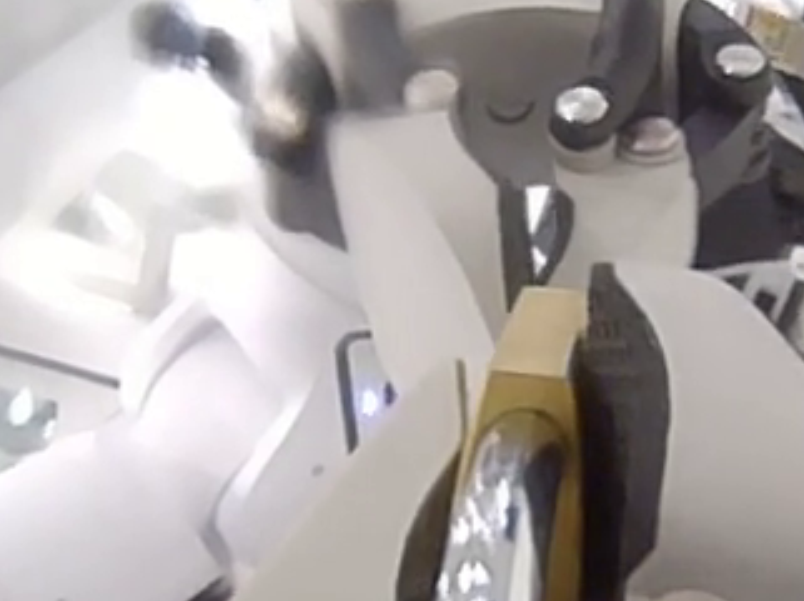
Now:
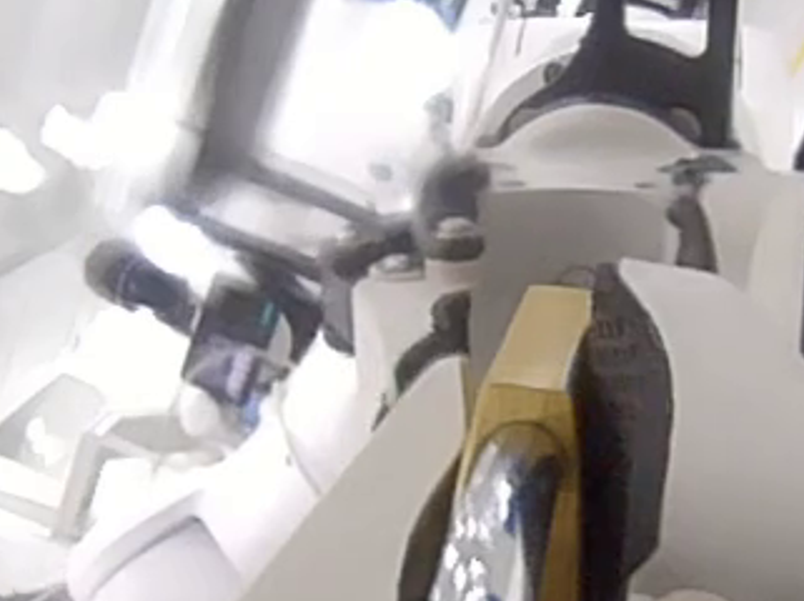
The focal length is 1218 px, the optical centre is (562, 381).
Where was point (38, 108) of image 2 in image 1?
out of view
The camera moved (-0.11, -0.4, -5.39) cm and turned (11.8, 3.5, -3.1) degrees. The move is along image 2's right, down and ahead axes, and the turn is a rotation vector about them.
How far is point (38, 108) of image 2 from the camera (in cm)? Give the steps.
Match in image 1: out of view, so can't triangulate
Depth by eye ≈ 557.8 cm
